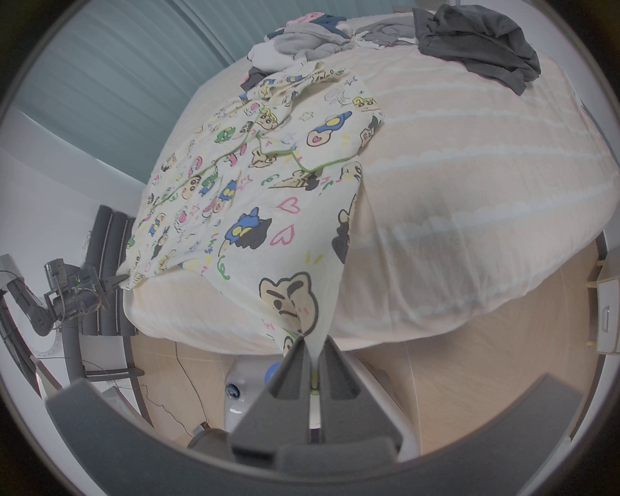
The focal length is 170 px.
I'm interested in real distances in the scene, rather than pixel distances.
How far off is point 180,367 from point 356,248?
127.2 centimetres

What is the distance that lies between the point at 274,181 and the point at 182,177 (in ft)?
0.944

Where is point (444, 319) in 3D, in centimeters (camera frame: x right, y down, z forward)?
(13.7, 7.2, 13.4)

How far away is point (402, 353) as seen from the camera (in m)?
0.427

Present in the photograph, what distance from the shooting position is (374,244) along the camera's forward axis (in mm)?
143

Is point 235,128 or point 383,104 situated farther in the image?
point 235,128

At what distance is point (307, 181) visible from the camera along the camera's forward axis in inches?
6.63

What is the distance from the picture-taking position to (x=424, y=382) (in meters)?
0.383

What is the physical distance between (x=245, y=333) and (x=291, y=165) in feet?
0.668

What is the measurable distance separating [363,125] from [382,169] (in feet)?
0.222

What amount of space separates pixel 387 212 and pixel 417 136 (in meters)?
0.111

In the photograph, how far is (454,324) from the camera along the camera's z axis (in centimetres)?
14.4

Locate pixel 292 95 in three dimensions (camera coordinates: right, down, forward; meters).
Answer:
(-0.030, -0.269, 0.230)

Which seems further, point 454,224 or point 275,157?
point 275,157

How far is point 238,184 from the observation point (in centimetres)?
20.1

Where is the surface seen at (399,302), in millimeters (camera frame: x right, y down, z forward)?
(78, 47, 132)

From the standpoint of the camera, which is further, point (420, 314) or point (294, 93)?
point (294, 93)

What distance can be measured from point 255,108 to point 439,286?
0.401 meters

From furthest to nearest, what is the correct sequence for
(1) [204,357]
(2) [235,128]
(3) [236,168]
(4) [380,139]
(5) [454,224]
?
1. (1) [204,357]
2. (2) [235,128]
3. (3) [236,168]
4. (4) [380,139]
5. (5) [454,224]

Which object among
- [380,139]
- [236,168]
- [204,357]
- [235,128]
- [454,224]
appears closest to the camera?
[454,224]

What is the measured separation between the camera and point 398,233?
137mm

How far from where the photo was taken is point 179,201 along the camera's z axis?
0.268 m

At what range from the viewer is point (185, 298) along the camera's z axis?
0.210m
